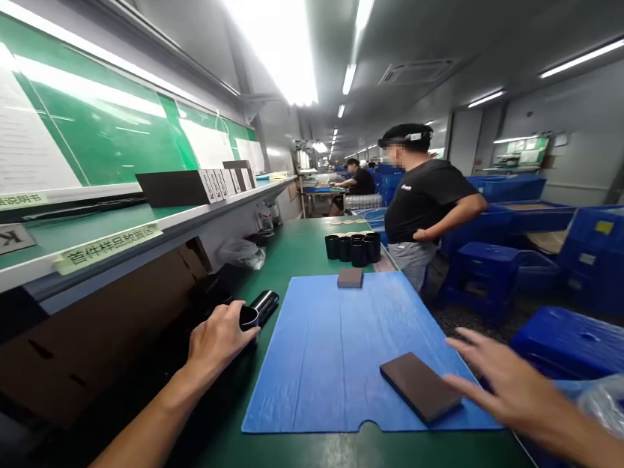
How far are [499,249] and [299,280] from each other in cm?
151.8

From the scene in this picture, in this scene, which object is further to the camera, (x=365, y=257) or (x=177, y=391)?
(x=365, y=257)

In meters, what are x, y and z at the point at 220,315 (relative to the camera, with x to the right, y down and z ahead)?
(-0.150, 0.178, 0.387)

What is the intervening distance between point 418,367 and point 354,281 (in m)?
0.331

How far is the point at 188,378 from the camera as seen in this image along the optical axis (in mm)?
302

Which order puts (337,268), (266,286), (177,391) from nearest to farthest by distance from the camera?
(177,391) < (266,286) < (337,268)

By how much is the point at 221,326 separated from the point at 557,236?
3907 millimetres

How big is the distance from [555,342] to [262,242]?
1241mm

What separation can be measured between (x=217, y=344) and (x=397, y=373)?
0.291 meters

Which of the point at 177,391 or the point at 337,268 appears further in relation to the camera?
the point at 337,268

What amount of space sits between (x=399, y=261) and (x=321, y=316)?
2.726 ft

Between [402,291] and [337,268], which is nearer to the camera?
[402,291]

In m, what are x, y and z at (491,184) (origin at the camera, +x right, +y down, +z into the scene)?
(2.054, -0.750, 2.568)

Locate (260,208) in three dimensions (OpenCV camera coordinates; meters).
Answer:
(-0.297, -0.199, 1.373)

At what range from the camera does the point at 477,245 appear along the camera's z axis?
62.30 inches

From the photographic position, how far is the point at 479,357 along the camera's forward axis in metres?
0.292

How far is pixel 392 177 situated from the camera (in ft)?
16.445

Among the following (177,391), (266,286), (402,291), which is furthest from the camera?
(266,286)

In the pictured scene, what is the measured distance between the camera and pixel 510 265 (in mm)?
1485

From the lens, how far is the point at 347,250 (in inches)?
33.22

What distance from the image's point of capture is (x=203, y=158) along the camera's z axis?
88.0cm

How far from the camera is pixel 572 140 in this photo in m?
4.330

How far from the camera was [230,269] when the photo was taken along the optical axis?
0.878 m
